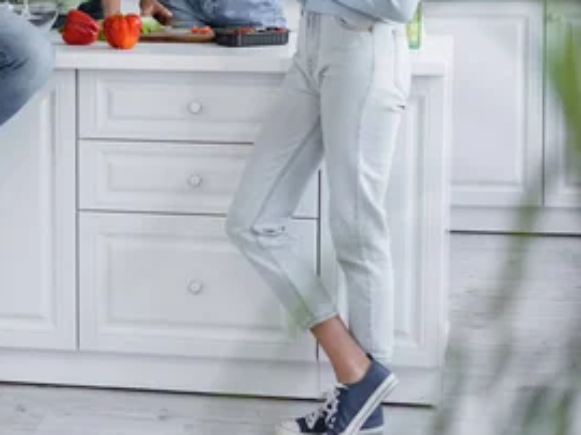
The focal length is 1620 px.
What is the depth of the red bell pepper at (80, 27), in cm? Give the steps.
Edge pixels: (60, 27), (100, 27)
Real size ≈ 8.6 cm
Size in pixels = 100 − 60 = 40 px
Distance from the camera = focal length × real size / size in pixels = 1620 × 8.6 / 40 = 348.3 cm
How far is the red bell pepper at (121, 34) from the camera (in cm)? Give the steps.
Edge pixels: (102, 31), (141, 31)
Real size ≈ 8.4 cm
Size in pixels = 141 − 102 = 39 px
Distance from the camera = focal length × real size / size in pixels = 1620 × 8.4 / 39 = 348.9 cm
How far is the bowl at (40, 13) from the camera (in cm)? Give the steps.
Edge pixels: (18, 12), (62, 11)
Real size ≈ 9.6 cm
Size in pixels = √((62 − 18)² + (12 − 11)²) = 44 px
Distance from the camera = focal length × real size / size in pixels = 1620 × 9.6 / 44 = 353.5 cm
